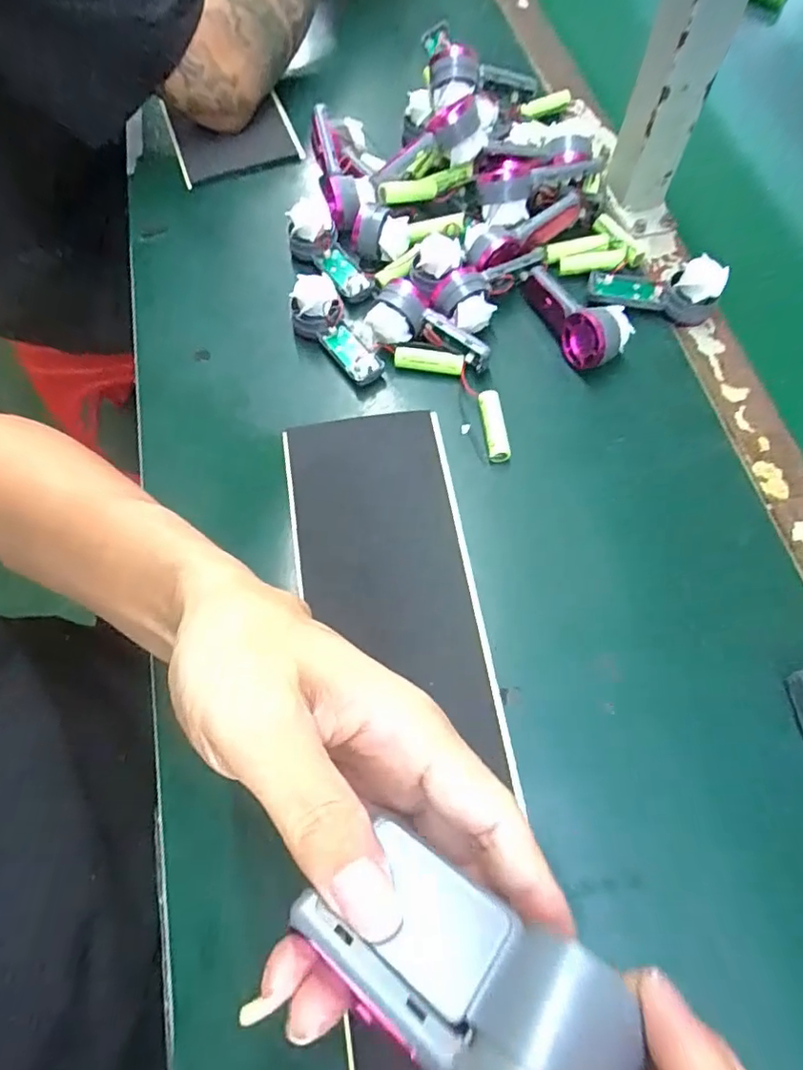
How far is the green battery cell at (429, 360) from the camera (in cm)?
41.7
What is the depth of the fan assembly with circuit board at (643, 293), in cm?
42.2
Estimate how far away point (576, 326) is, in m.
0.40
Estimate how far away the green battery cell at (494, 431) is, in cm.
39.2
